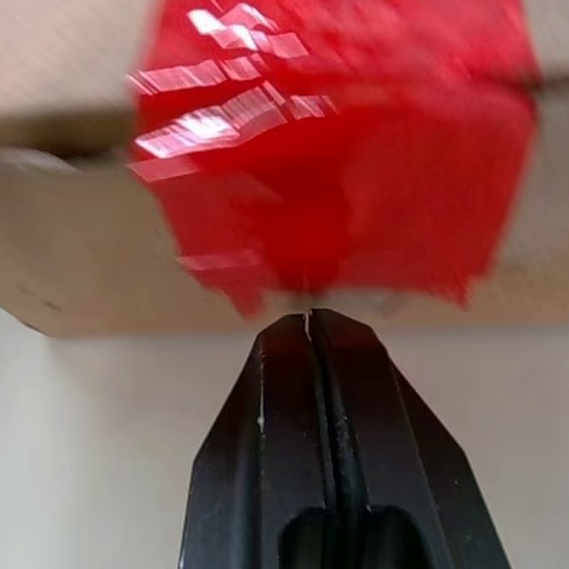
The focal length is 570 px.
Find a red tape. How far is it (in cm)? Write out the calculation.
Pixel: (336, 110)
Edge pixels: (140, 128), (535, 128)
Span in pixels = 535 − 140 = 395 px
True span ≈ 4.2 cm
Depth = focal length × true span / span in pixels = 570 × 4.2 / 395 = 6.1 cm
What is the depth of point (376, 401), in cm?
6.8
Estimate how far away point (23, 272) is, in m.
0.091
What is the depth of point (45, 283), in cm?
9.4
